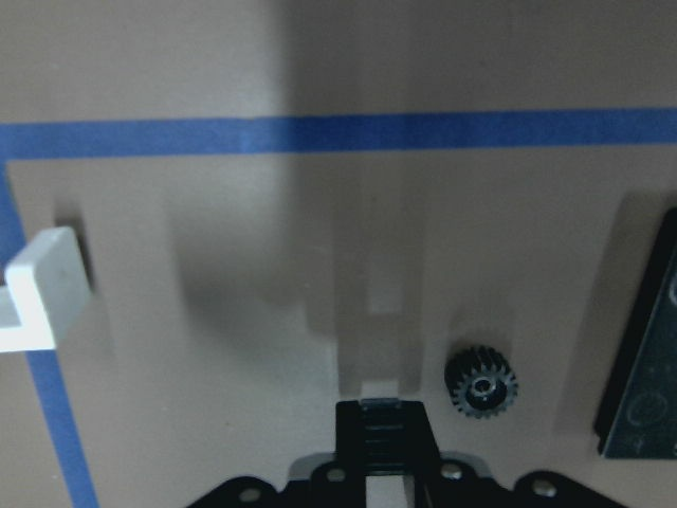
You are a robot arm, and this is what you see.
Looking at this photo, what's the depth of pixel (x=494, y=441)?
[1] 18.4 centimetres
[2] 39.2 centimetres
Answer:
[1]
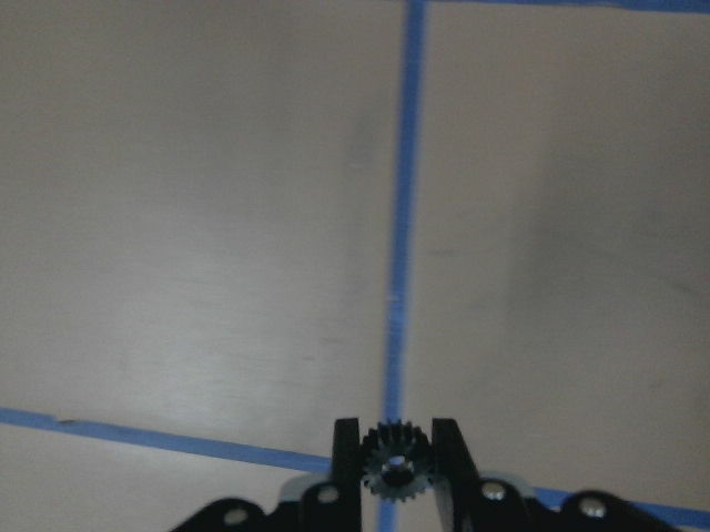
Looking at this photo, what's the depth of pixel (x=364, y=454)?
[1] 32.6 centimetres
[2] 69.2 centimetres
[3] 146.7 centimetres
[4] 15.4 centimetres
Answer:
[4]
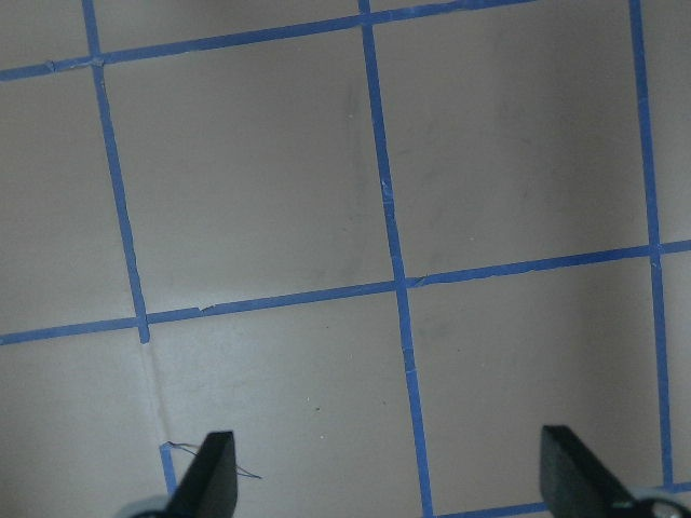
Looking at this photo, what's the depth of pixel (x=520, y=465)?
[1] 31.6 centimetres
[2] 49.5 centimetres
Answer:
[2]
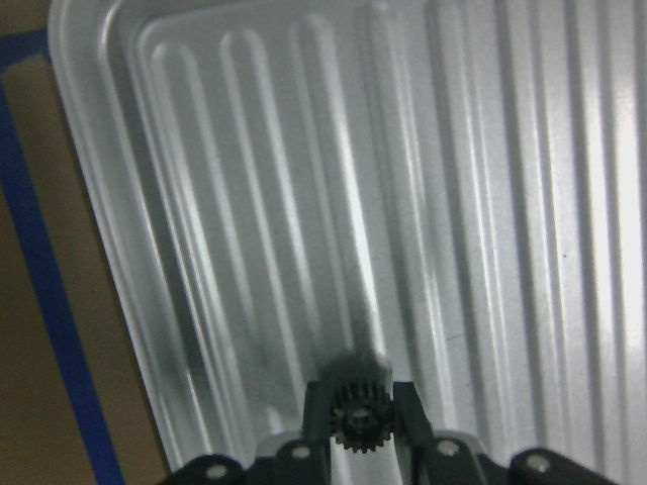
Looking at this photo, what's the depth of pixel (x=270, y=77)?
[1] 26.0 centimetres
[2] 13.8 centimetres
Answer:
[2]
